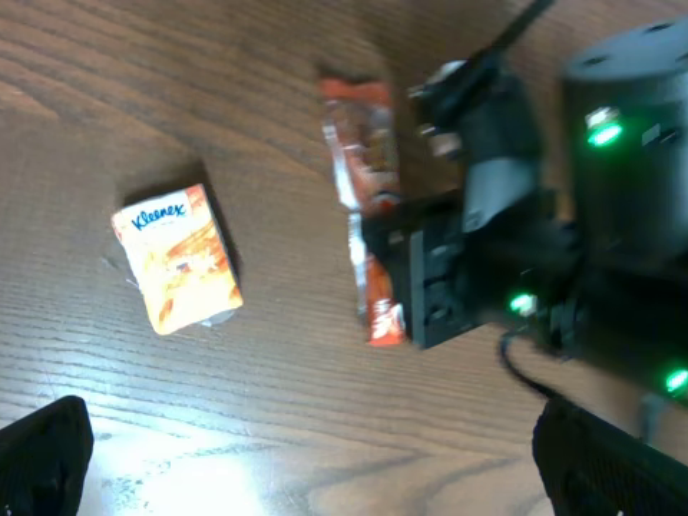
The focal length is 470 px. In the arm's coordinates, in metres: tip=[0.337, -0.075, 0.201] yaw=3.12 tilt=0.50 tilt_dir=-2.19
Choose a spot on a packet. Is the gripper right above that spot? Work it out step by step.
Packet: at (166, 230)
Going straight down, the gripper lands at: (217, 304)
Offset right in the image: about -0.027 m
Offset up in the image: about 0.041 m
Image right, in the arm's axes = (cos(yaw), sin(yaw)) = (cos(3.12), sin(3.12)) = (-1.000, 0.022)
Image up, in the arm's axes = (-sin(yaw), cos(yaw)) = (-0.022, -1.000)
Move = offset right * image right + offset up * image up = -0.027 * (-1.000, 0.022) + 0.041 * (-0.022, -1.000) = (0.026, -0.042) m
Goal = tip + move = (0.337, -0.075) + (0.026, -0.042) = (0.363, -0.117) m
Distance to move = sqrt(0.026^2 + (-0.042)^2) = 0.049 m
Lined up (within 0.02 m)? 0.049 >= 0.02, so no
